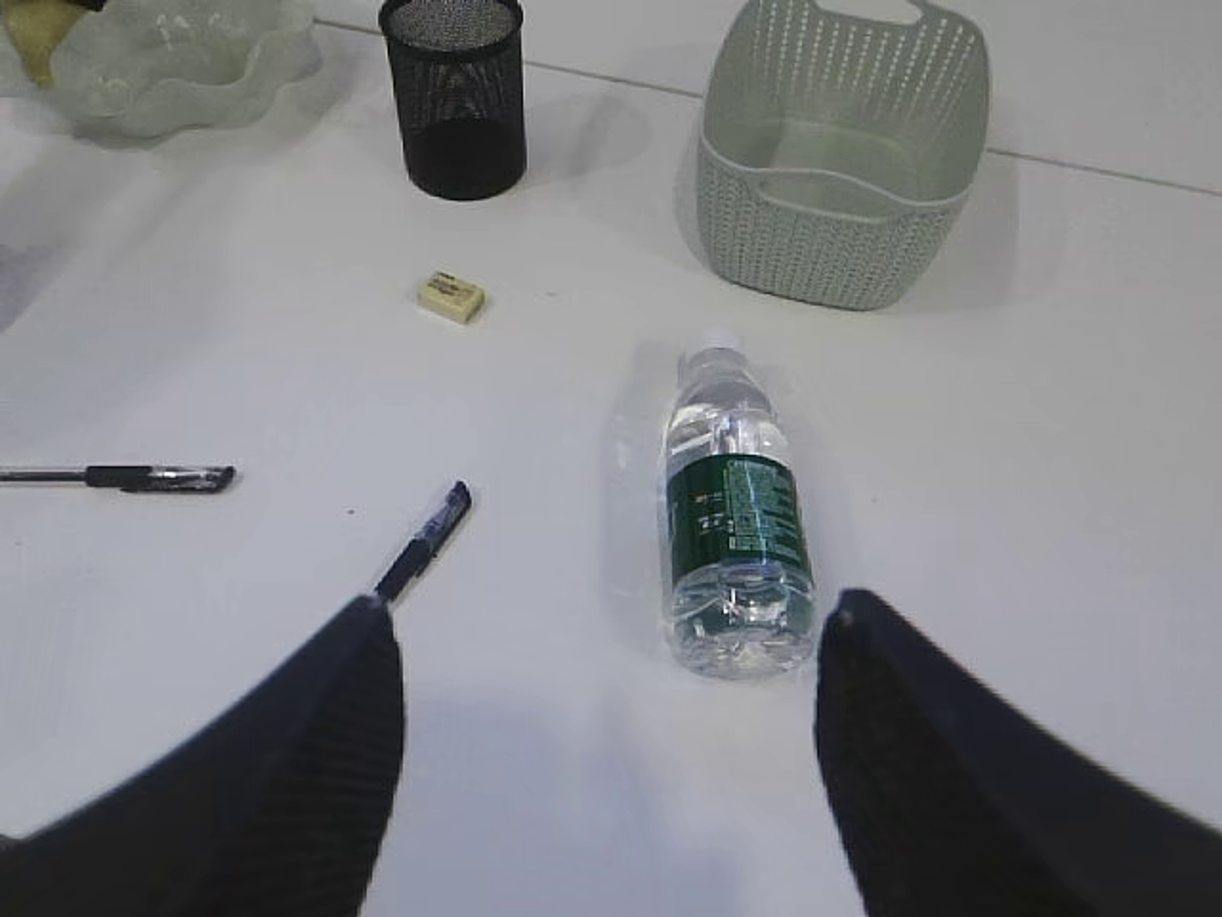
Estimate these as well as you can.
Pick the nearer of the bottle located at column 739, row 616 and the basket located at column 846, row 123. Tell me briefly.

The bottle is closer.

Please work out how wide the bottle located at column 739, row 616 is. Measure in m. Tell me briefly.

Something like 0.06 m.

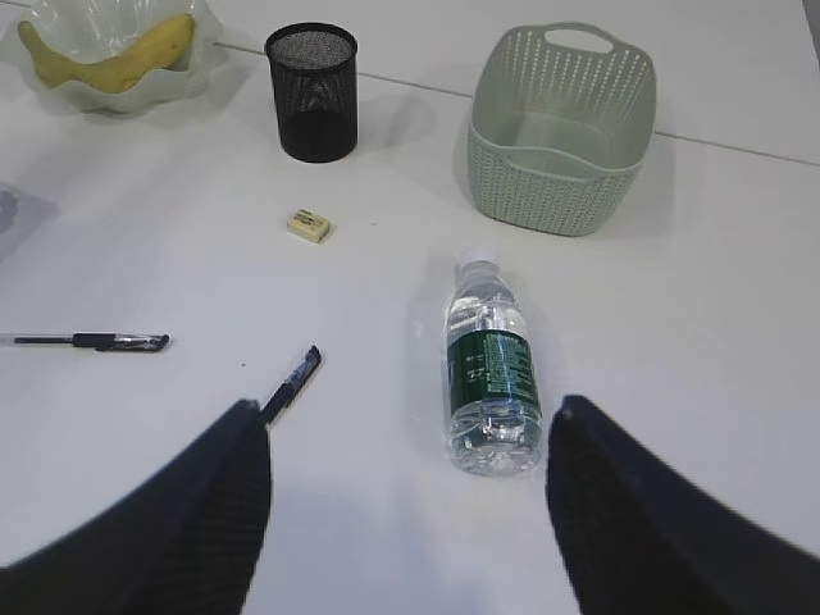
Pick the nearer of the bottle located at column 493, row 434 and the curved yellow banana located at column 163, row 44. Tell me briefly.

The bottle is closer.

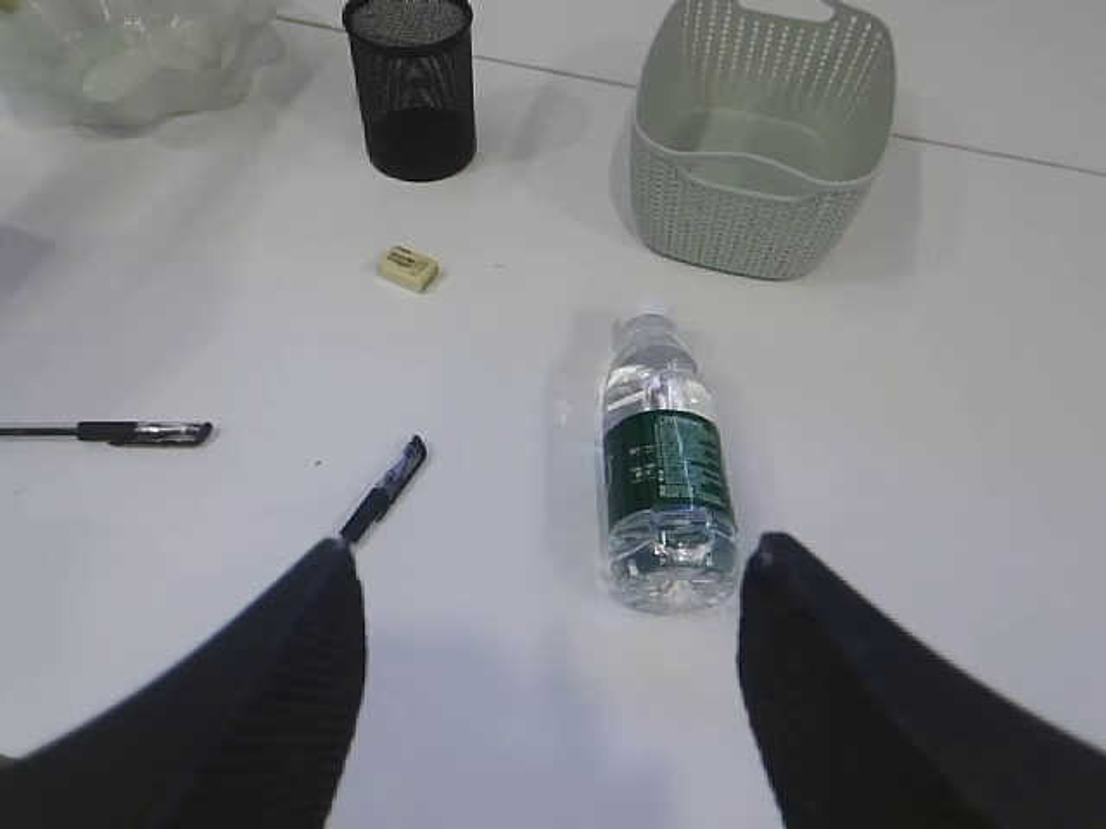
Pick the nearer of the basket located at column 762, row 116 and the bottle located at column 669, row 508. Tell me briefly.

The bottle is closer.

